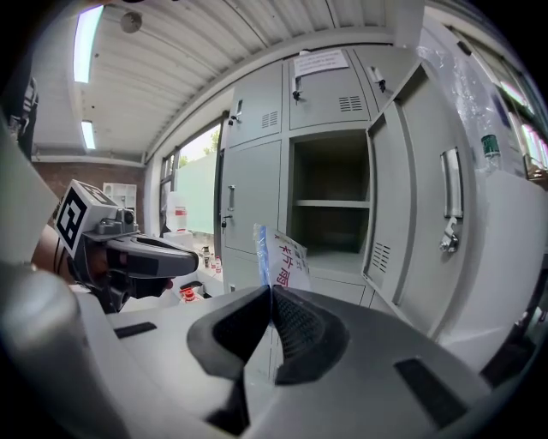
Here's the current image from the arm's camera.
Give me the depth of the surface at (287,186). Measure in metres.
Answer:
0.407
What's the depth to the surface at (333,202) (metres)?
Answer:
0.391
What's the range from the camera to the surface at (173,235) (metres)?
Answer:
1.222
